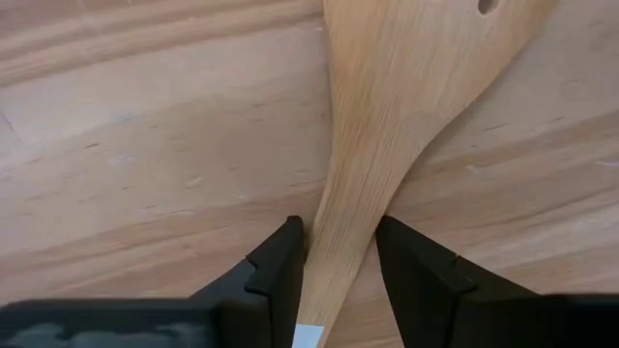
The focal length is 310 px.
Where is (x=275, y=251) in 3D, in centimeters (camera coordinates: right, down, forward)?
(-0.9, 1.9, 7.7)

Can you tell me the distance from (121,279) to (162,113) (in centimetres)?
6.4

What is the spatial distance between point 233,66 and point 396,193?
0.061 meters

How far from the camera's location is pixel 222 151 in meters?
0.092

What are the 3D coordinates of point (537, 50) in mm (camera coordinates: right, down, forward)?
(61, -34, 84)

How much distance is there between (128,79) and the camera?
0.272 ft

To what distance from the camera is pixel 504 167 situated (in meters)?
0.097

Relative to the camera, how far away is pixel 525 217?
10.6 centimetres

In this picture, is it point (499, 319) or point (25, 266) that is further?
point (25, 266)

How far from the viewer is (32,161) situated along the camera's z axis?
91mm

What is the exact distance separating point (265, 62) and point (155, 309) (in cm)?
6.6

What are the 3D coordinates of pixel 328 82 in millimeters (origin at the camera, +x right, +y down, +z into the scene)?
(4, -25, 84)

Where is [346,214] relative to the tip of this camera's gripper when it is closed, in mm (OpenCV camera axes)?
(0, -6, -11)

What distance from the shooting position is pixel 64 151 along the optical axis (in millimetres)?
90

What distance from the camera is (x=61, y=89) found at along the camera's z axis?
8.3 centimetres

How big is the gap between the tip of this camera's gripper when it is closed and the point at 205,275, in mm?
52

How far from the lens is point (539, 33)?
82mm

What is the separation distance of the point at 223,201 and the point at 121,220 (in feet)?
0.112

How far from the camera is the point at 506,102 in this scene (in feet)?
0.292

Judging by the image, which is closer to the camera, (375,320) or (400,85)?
(400,85)

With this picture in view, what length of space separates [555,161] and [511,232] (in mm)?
28

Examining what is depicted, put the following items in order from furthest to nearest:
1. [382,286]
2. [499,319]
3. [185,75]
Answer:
[382,286], [185,75], [499,319]

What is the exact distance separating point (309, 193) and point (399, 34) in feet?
0.168

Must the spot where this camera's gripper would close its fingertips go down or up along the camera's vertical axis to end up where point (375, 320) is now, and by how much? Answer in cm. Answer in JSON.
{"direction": "down", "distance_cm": 3.9}

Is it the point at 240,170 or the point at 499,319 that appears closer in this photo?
the point at 499,319

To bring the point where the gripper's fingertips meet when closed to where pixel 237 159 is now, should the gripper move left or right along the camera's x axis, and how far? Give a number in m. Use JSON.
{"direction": "left", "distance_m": 0.033}

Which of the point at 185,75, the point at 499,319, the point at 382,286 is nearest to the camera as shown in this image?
the point at 499,319
